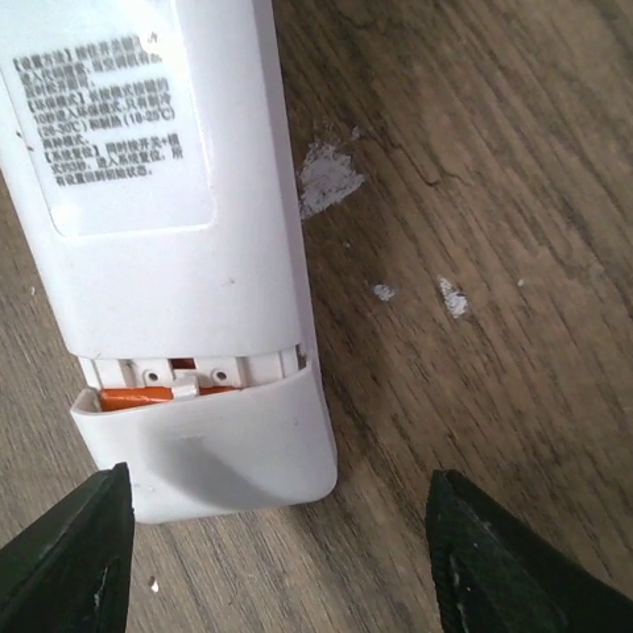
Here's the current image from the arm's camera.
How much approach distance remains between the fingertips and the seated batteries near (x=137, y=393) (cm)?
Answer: 2.0 cm more.
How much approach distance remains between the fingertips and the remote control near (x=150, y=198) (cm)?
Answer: 1.7 cm more.
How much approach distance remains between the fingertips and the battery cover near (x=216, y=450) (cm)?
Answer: 1.5 cm more.
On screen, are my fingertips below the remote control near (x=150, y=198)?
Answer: Yes.
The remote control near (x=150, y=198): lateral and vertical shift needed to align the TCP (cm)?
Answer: I'd say 2.6 cm left and 5.2 cm up.
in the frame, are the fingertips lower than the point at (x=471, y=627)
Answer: No.
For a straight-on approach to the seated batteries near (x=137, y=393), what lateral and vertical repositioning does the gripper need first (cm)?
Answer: Approximately 3.5 cm left and 1.0 cm up.
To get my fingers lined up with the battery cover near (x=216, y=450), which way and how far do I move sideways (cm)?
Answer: 1.8 cm left, more or less.
